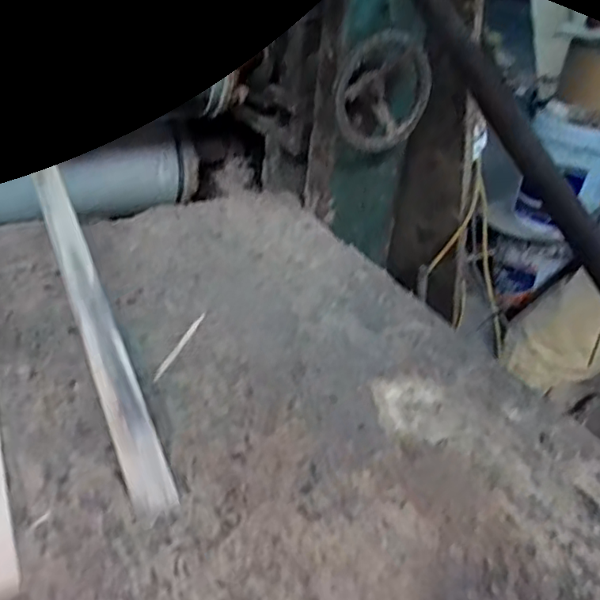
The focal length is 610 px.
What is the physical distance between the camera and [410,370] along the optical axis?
697 mm

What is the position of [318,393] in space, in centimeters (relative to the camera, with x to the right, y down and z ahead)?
(2.0, 10.1, 65.4)

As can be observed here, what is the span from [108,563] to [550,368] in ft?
5.49

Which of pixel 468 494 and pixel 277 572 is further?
pixel 468 494

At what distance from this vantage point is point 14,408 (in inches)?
23.74

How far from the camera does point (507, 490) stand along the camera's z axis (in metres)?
0.56

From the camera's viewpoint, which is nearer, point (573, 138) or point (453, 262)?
point (453, 262)

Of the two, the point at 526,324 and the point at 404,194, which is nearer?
the point at 404,194

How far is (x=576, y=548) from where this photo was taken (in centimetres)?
51.5

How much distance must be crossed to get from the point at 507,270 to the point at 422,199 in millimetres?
1126

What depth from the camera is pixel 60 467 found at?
549mm

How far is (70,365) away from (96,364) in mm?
57

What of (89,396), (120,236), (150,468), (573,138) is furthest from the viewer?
(573,138)

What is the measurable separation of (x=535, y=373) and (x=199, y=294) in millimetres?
1450

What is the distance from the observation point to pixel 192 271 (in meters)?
0.84

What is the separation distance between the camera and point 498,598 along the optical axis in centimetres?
47.5

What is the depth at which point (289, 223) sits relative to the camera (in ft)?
3.21

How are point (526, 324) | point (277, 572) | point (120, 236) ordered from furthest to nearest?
point (526, 324), point (120, 236), point (277, 572)

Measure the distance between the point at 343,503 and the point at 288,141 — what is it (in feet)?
2.33

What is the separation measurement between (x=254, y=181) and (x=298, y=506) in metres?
0.94

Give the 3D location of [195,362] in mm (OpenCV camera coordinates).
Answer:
(-117, 70, 677)

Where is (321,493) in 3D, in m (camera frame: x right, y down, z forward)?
(0.020, 0.173, 0.543)

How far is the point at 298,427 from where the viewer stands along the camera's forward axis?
612mm
